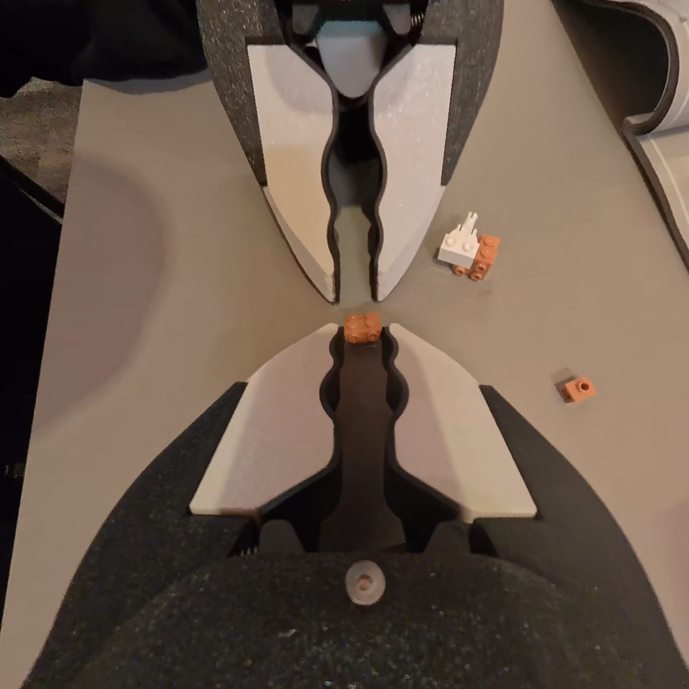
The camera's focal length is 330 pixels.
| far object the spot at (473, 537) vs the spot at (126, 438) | spot at (126, 438) |
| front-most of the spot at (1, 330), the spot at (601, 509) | spot at (601, 509) |
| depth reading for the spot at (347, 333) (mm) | 142 |
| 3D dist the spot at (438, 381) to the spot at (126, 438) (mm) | 149 |
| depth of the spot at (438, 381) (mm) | 94 |
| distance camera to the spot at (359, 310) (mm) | 165 |
